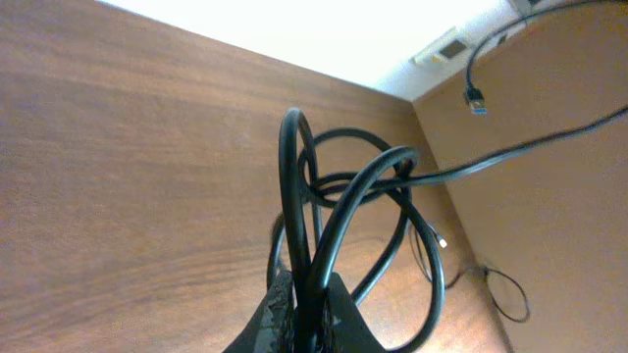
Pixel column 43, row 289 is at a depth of 0.293 metres.
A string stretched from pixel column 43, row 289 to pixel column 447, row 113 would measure 1.030 metres.
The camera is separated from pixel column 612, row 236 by 0.715 metres.
